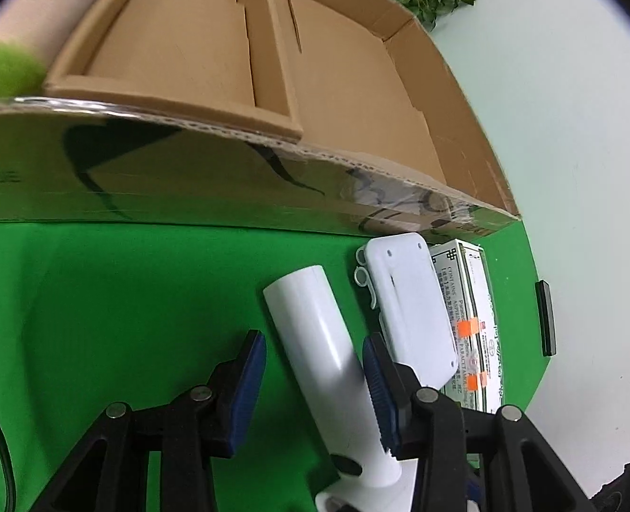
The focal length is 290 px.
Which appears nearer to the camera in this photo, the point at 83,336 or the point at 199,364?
the point at 83,336

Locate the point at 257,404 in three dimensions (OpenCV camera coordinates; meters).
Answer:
(-0.027, 0.069, 0.121)

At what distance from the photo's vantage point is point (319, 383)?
11.4 centimetres

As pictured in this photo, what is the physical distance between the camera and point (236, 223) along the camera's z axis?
0.443ft

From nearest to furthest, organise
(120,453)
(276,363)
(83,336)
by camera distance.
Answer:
(120,453) < (83,336) < (276,363)

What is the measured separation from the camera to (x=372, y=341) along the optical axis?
11.0 centimetres

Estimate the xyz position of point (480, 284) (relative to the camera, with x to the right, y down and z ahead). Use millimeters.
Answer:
(139, 23, 214)

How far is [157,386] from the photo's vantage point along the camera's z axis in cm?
9.9

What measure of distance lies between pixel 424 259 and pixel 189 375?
16.1cm

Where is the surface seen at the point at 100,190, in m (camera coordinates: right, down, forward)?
(-0.074, -0.023, 0.078)

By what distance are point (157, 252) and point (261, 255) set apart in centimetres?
5.3

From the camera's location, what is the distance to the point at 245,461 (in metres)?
0.11

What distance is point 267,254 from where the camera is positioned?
5.86 inches

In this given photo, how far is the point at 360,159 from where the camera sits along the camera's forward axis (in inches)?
4.00

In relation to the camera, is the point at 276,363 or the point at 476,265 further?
the point at 476,265

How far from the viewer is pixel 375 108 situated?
0.831 ft

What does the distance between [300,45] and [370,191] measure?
202 millimetres

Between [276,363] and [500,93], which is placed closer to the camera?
[276,363]

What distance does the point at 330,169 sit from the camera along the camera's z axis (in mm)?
97

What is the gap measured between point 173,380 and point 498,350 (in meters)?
0.25

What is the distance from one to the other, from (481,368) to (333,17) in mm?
426

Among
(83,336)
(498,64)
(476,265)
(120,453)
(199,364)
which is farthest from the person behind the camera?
(498,64)

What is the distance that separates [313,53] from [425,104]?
6.29 inches
